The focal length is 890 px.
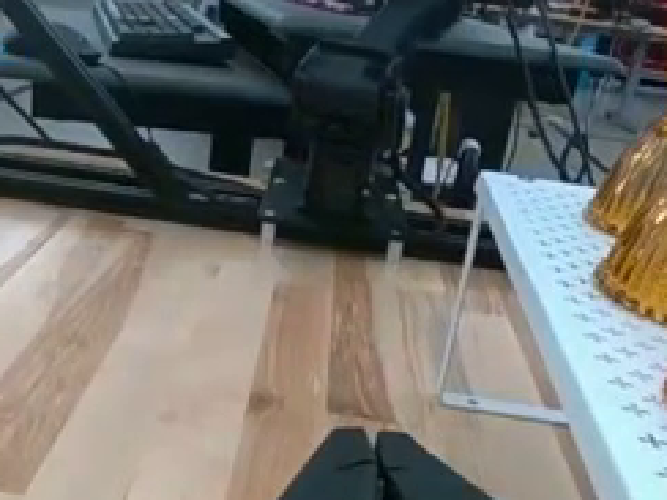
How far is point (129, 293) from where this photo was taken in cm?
59.6

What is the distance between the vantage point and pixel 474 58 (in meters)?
1.136

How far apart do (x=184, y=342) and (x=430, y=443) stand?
6.52 inches

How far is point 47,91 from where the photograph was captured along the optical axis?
38.28 inches

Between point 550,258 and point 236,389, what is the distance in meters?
0.211

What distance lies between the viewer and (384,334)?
0.598 meters

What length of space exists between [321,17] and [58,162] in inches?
16.56

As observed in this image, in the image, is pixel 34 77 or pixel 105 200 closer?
pixel 105 200

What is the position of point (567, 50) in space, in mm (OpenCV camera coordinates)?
(296, -253, 1177)

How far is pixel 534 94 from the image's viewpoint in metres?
1.160

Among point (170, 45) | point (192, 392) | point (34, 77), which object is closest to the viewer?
point (192, 392)

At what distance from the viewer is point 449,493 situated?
0.275 ft

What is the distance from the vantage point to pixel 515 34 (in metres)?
1.133

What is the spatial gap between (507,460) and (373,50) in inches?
14.41

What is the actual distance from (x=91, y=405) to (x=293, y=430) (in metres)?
0.106

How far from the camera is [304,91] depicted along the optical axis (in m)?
0.727

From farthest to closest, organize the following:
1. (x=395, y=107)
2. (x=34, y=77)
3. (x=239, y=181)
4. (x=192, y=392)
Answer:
(x=34, y=77) > (x=239, y=181) > (x=395, y=107) > (x=192, y=392)

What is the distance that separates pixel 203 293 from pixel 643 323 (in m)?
0.369

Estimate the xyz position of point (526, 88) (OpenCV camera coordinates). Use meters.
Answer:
(0.243, -0.203, 1.165)

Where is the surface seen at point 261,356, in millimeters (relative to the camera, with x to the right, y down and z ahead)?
(-45, 65, 539)

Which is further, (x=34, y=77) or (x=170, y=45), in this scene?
(x=170, y=45)

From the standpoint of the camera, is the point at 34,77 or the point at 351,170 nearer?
the point at 351,170

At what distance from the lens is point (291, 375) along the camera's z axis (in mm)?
521
